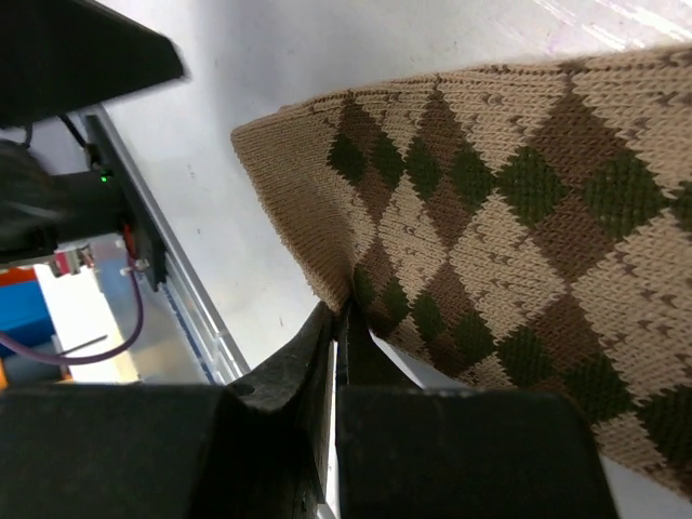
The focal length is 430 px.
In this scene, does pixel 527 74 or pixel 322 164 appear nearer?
pixel 527 74

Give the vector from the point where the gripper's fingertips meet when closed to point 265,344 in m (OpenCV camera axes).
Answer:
(-0.046, 0.031, 0.093)

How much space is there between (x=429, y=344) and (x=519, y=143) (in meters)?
0.058

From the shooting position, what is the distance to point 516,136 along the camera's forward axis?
0.257 feet

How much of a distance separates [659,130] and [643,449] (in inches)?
2.16

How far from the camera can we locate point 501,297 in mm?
91

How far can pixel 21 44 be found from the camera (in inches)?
5.38

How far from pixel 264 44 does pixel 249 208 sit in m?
0.077

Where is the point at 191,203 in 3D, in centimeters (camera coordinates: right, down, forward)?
(-10.7, -3.5, 27.8)

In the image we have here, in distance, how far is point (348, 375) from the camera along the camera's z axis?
8.2cm

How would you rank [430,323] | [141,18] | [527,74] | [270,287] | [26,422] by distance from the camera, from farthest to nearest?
1. [141,18]
2. [270,287]
3. [430,323]
4. [527,74]
5. [26,422]

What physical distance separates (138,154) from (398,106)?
32.3cm

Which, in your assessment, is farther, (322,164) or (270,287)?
(270,287)

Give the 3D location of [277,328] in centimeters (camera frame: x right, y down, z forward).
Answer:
(-4.1, 3.7, 22.3)

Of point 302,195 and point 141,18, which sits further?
point 141,18

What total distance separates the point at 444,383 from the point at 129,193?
13.98 inches

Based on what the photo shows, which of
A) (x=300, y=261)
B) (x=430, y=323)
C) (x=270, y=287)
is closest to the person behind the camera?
(x=430, y=323)

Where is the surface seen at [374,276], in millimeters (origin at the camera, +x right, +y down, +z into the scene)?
(6, 6, 124)

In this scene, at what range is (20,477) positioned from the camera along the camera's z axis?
0.030 metres

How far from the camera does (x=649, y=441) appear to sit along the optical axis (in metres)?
0.074

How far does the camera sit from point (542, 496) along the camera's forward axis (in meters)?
0.029

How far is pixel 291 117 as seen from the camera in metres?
0.119

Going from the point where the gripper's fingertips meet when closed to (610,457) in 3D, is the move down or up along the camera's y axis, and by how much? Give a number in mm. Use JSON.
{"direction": "down", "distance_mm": 20}

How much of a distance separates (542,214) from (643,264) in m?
0.019

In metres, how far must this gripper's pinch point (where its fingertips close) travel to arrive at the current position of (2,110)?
0.139

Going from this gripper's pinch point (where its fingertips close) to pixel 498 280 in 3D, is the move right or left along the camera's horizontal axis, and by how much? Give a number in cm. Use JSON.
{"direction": "right", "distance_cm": 3.6}

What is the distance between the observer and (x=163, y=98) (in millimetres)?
265
